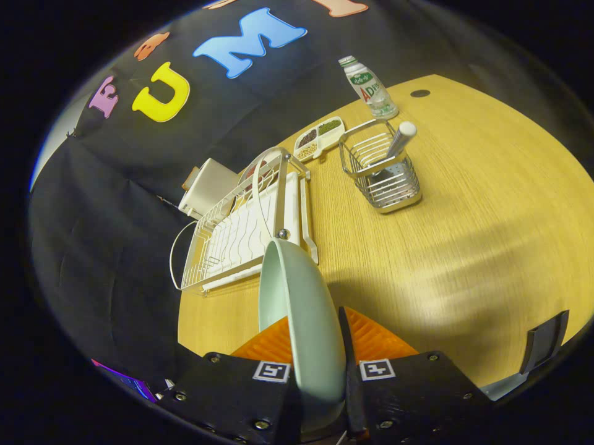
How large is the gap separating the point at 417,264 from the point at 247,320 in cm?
32.1

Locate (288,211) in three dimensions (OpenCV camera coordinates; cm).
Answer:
(-1.8, -2.6, 39.5)

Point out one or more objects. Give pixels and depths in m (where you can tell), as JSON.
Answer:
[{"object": "white wire dish rack", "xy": [241, 228]}, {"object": "pale green plate", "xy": [296, 296], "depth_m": 0.094}, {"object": "wire basket", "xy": [382, 168]}, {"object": "spoon", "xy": [400, 139], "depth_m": 0.131}, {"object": "wooden table", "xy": [482, 235], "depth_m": 0.154}, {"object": "small plastic bottle", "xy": [370, 88], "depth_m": 0.295}]

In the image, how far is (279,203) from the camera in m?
0.293

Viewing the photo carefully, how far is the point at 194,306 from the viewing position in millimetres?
562

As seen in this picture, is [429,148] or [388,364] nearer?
[388,364]

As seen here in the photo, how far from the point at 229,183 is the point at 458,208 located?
65.9 cm

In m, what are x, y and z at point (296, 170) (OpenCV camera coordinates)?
(-0.003, -0.140, 0.459)

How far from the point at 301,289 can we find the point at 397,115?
45.6cm

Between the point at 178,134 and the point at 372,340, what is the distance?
3.250 ft

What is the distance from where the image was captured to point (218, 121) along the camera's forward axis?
0.678m

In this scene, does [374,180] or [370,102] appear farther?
[370,102]

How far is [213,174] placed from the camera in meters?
0.633

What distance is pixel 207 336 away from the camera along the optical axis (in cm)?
43.0

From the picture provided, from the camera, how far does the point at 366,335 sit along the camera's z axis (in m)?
0.089

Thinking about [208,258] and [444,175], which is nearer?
[444,175]

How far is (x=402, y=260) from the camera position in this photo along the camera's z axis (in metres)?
0.216

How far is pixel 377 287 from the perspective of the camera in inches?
8.78
